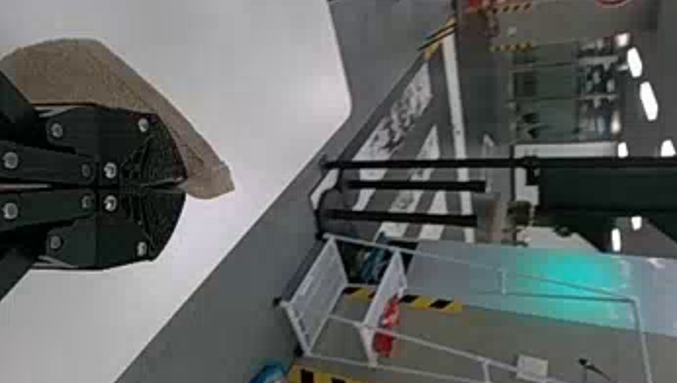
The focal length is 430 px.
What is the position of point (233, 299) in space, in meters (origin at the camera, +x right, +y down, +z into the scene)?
(-0.469, 0.485, 1.890)

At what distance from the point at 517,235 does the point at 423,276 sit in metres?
7.999

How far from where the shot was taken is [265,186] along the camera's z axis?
2.421ft

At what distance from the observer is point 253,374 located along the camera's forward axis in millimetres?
2023

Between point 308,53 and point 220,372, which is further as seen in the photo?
point 220,372

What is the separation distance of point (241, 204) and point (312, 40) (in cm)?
38.9

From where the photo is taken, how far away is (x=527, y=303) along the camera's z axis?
229.5cm

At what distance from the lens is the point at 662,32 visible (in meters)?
6.429

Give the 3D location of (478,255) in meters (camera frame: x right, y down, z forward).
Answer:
(0.879, 0.401, 2.708)

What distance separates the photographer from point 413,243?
115.88 inches

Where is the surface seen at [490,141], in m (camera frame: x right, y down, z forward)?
(2.958, -0.979, 8.367)

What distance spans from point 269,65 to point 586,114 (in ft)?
36.361

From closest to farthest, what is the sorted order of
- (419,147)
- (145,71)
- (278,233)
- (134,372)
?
(145,71) < (134,372) < (278,233) < (419,147)

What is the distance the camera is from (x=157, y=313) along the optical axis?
542 millimetres

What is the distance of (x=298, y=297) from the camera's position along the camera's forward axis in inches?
86.26

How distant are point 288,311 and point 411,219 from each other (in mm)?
822

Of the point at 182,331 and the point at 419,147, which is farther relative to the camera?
the point at 419,147

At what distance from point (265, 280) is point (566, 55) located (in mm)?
9925

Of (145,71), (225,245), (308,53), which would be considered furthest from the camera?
(308,53)

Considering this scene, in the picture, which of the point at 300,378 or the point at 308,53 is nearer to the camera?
the point at 308,53

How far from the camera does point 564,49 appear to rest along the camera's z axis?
31.249 feet

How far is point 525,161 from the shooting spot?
81.18 inches

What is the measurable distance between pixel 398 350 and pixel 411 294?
16.03 inches
